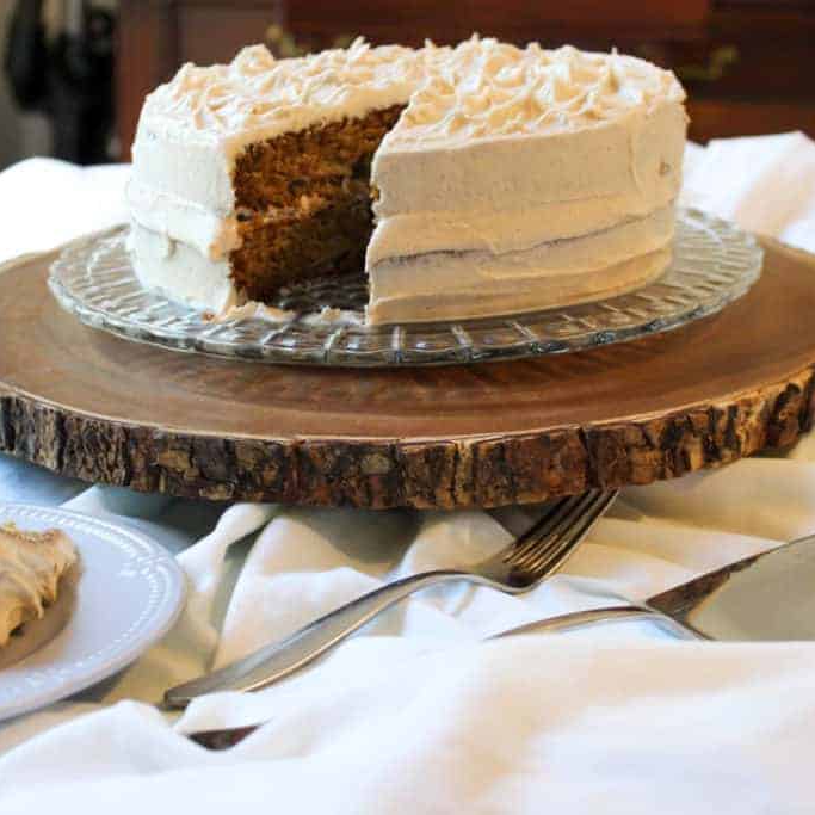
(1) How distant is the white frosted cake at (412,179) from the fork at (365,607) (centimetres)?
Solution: Around 27.4 centimetres
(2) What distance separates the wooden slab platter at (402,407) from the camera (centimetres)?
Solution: Around 87.4 centimetres
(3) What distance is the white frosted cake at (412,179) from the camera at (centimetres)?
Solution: Around 97.8 centimetres
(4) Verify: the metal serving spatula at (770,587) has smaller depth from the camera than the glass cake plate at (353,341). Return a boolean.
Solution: True
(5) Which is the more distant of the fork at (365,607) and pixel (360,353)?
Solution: Pixel (360,353)
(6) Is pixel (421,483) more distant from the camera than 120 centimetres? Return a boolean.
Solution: False
